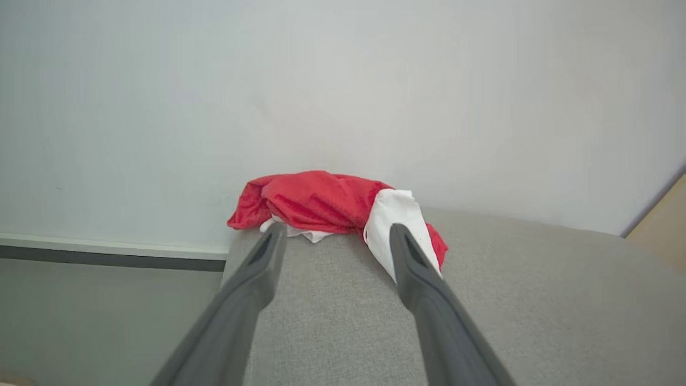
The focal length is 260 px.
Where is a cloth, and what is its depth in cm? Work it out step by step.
Location: (320, 200)
Endpoints: (308, 229), (312, 171)
Apparent size = √((312 - 308)² + (229 - 171)²) = 58 px
Real size ≈ 7.4 cm
Depth = focal length · real size / apparent size = 260 · 7.4 / 58 = 33.2 cm
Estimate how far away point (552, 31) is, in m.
0.494
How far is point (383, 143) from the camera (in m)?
0.570
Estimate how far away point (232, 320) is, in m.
0.067
